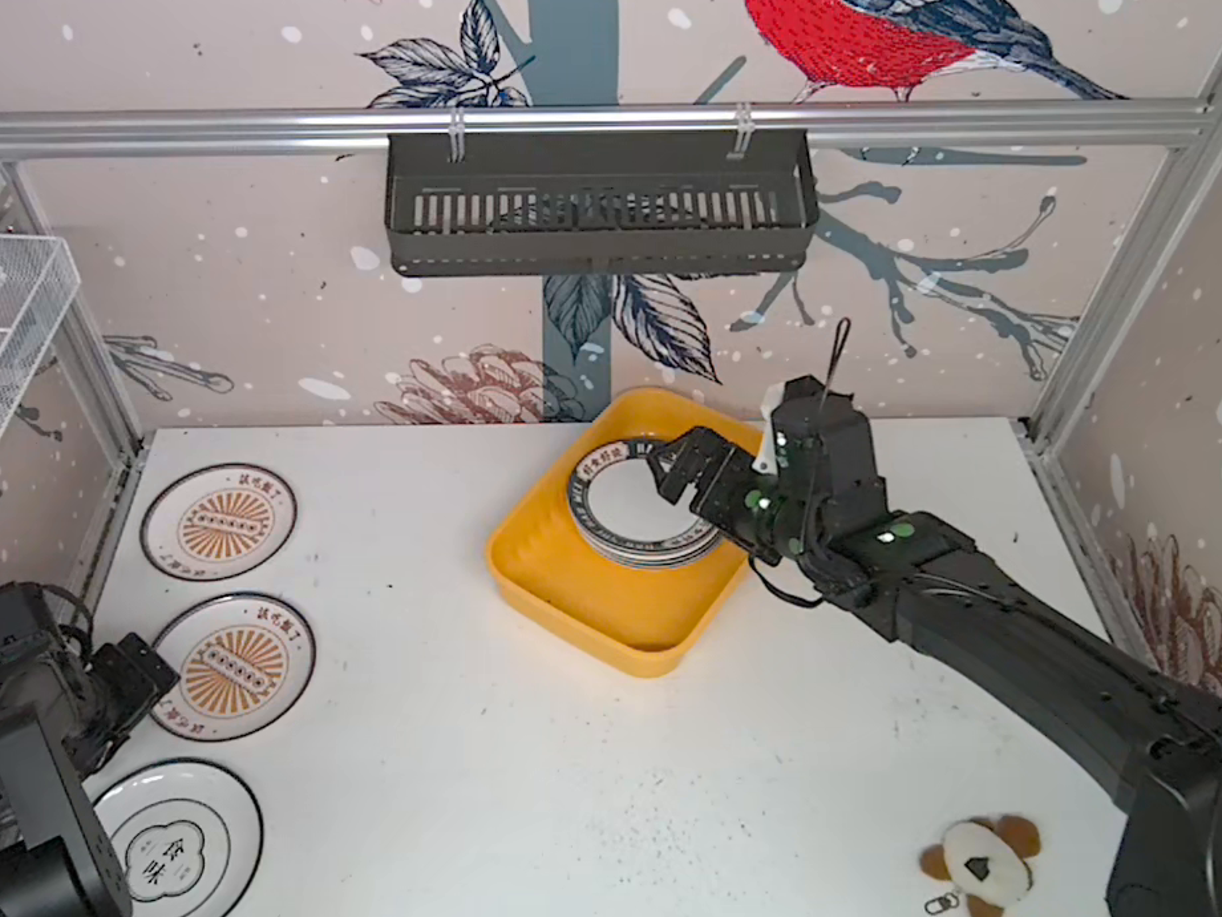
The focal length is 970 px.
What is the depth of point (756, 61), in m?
0.930
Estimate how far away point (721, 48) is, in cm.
91.8
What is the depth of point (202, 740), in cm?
94.9
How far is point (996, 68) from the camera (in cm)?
92.5
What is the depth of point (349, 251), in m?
1.078
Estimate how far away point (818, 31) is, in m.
0.906
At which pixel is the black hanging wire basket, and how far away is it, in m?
(454, 205), 0.951 m
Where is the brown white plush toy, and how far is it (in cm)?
(987, 861), 84.4 cm
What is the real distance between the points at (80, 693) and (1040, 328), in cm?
110.4
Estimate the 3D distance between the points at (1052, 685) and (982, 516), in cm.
68.0
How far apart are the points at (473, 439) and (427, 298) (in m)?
0.202
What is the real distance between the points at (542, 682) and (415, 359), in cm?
44.3
